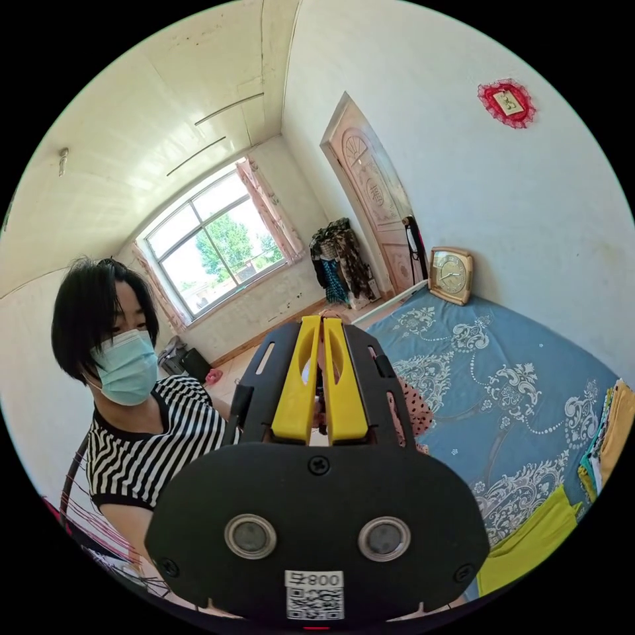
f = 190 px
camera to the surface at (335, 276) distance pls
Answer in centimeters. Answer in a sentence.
The surface at (335, 276) sits 243.8 cm from the camera.
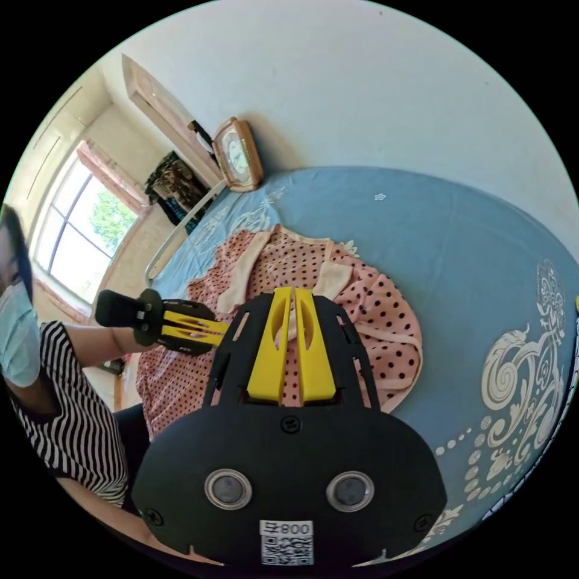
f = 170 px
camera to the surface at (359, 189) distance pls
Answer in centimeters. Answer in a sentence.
The surface at (359, 189) sits 30.2 cm from the camera.
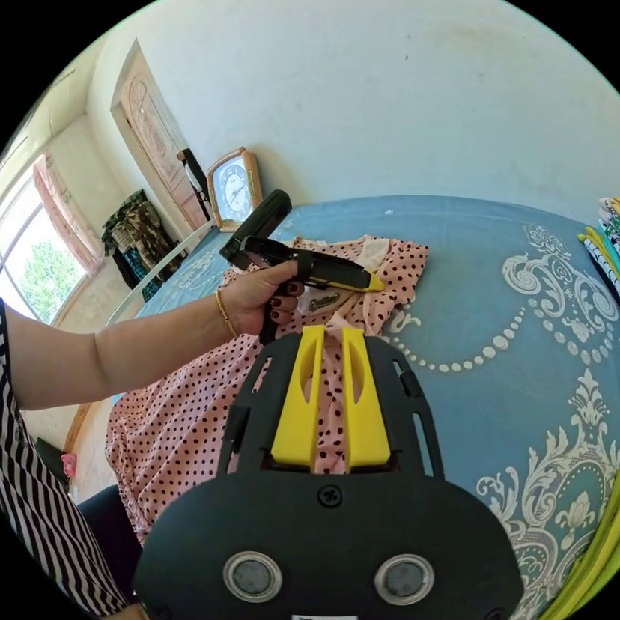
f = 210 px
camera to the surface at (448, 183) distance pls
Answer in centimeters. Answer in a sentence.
The surface at (448, 183) sits 41.9 cm from the camera.
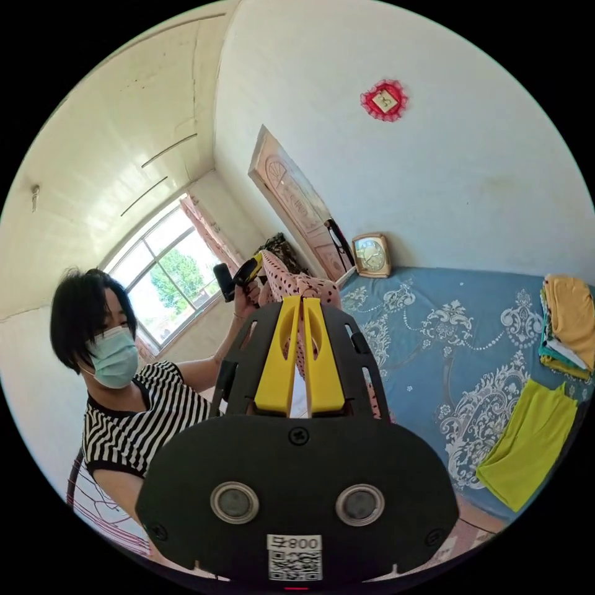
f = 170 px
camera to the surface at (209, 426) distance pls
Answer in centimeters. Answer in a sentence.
The surface at (209, 426) sits 4.4 cm from the camera.
